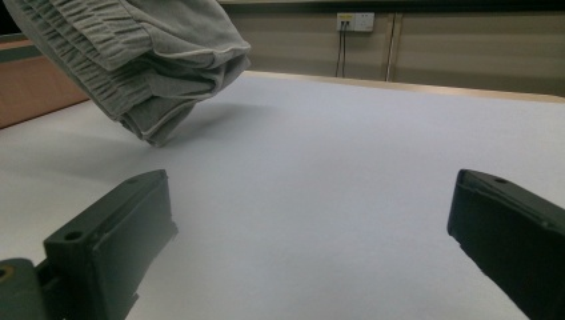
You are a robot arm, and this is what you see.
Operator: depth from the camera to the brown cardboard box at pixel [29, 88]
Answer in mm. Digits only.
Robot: 371
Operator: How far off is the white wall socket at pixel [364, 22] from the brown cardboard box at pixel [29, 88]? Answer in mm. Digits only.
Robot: 1334
